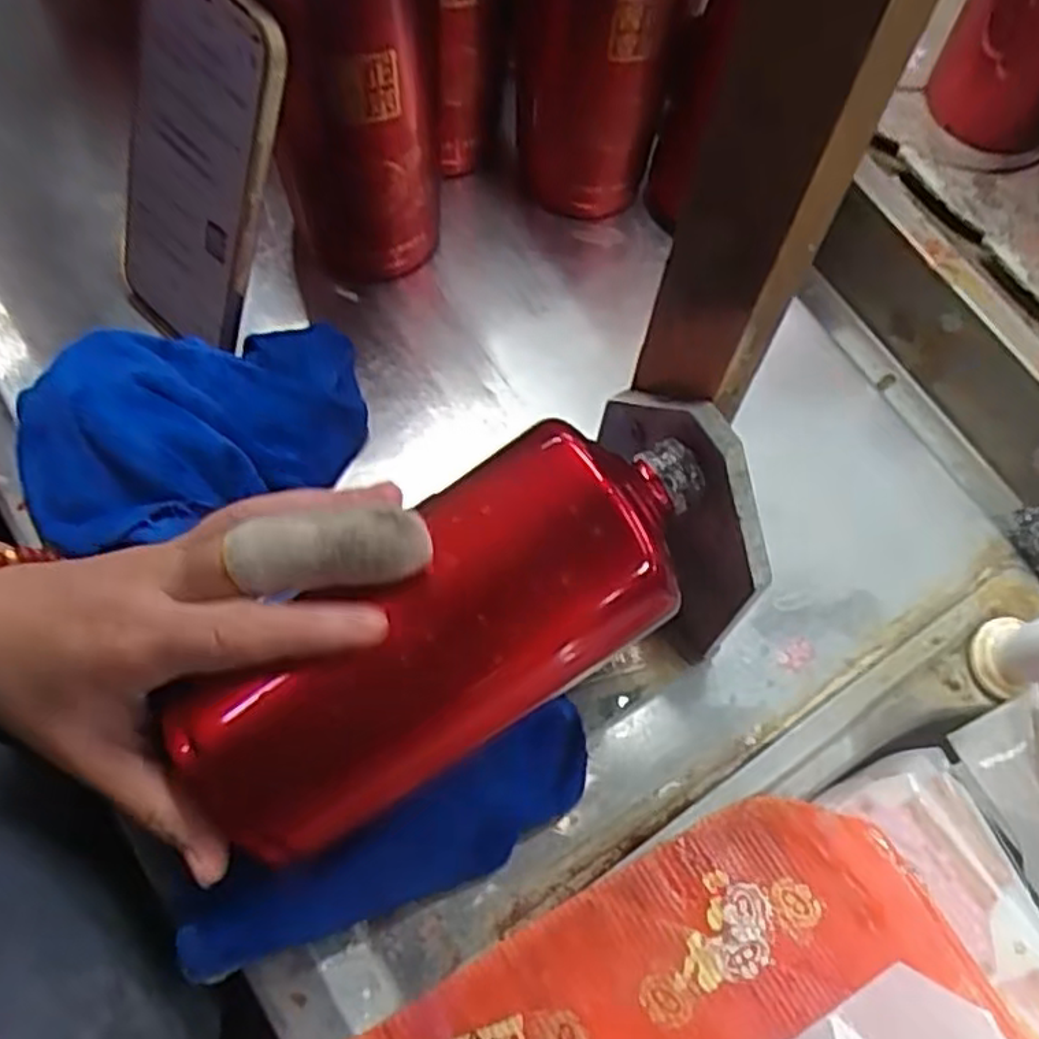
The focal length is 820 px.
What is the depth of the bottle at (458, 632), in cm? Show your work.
Opposite edges: (190, 804), (695, 459)
Actual span ≈ 21.2 cm
Span in pixels = √((695 - 190)² + (804 - 459)²) = 612 px
Distance from the camera = focal length × actual span / span in pixels = 820 × 21.2 / 612 = 28.4 cm
